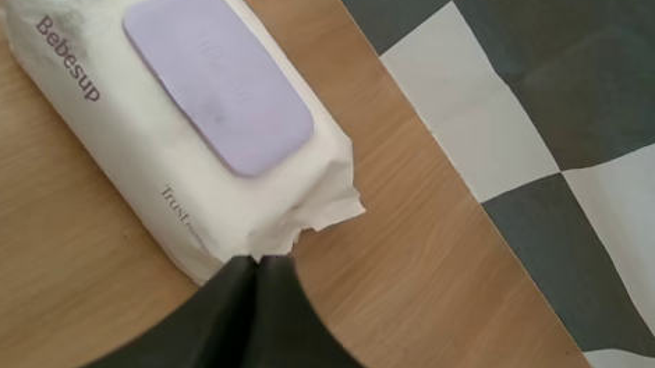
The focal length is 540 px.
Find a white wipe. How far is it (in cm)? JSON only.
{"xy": [211, 215], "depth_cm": 27.1}
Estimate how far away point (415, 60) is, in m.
0.459
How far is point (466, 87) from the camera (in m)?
0.438
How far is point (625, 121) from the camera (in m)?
0.340
